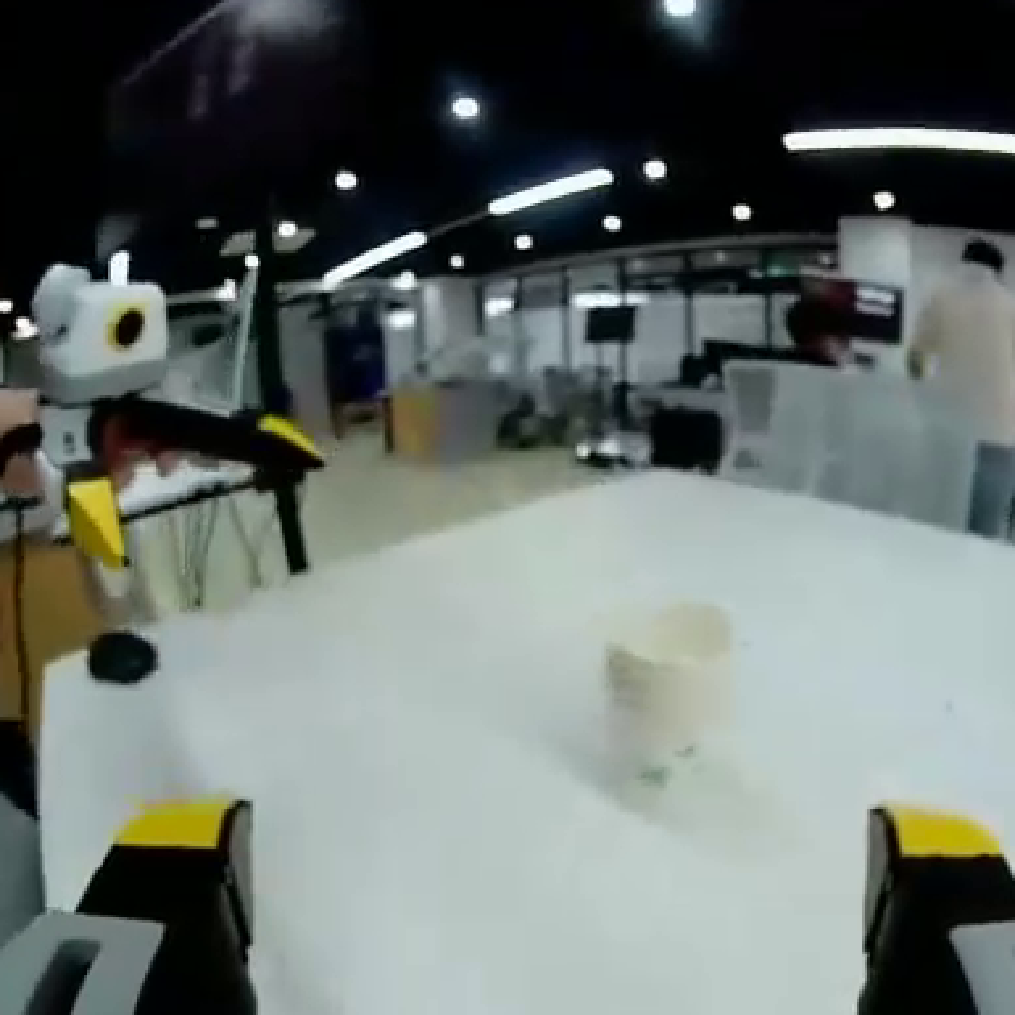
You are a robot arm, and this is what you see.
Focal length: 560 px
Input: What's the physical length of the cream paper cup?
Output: Approx. 4.0 inches
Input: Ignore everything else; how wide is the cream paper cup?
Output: Approx. 2.5 inches
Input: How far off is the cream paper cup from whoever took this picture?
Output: Approx. 12.1 inches
